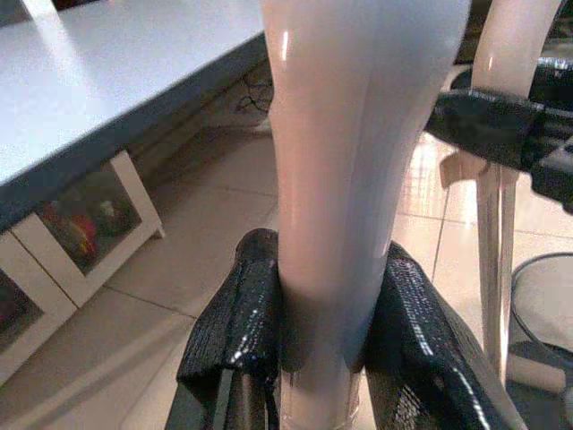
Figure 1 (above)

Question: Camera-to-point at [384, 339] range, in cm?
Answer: Roughly 6.5cm from the viewpoint.

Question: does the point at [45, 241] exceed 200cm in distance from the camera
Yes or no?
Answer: No.

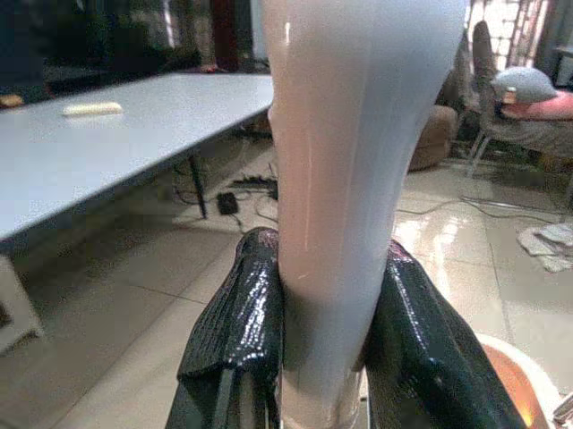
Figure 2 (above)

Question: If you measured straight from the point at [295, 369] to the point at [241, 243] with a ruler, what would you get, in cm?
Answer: Roughly 2.9cm in a straight line.

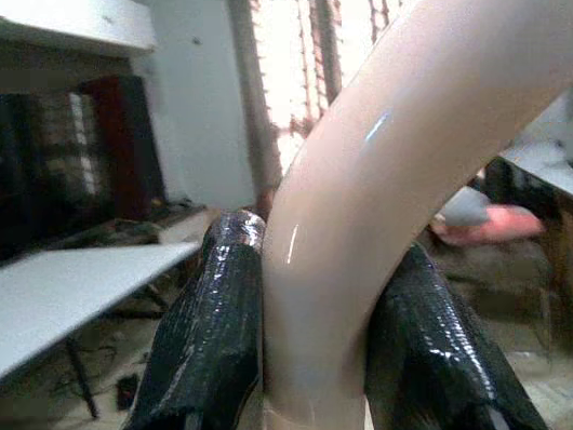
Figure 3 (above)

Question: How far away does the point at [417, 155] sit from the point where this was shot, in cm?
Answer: The camera is 6.1cm from the point at [417, 155].

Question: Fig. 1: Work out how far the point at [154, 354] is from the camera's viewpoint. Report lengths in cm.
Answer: I'd estimate 80.3cm.

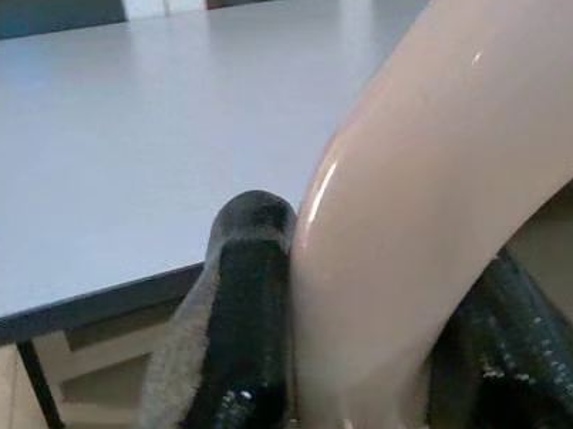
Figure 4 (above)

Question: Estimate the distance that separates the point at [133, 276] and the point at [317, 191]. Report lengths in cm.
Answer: They're about 23.4cm apart.

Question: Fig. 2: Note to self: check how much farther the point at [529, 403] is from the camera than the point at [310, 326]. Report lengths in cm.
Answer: 39.5cm.

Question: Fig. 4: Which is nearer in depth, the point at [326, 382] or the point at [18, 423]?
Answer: The point at [326, 382] is closer to the camera.

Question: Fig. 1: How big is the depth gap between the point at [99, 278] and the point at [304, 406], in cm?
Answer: 85.4cm, approximately.

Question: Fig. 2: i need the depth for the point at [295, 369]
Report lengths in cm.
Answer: It's roughly 7.7cm from the lens.

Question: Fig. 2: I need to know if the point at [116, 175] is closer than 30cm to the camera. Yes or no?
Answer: No.

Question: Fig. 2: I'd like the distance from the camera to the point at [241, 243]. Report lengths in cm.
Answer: Looks like 7.6cm.

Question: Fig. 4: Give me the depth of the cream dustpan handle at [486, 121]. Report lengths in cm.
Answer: It's 5.6cm away.

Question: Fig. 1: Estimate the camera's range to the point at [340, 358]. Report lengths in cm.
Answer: The camera is 7.4cm from the point at [340, 358].

